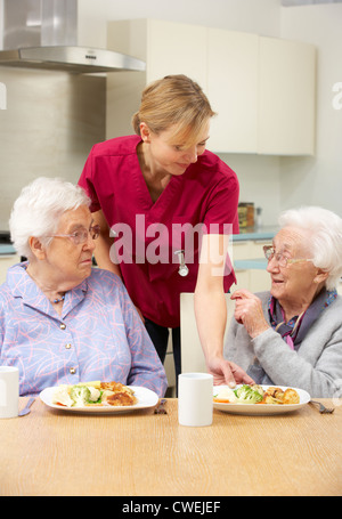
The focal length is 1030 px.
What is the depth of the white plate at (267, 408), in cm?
236.6
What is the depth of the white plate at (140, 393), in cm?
238.4
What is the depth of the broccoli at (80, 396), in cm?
237.9
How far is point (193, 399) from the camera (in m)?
2.285
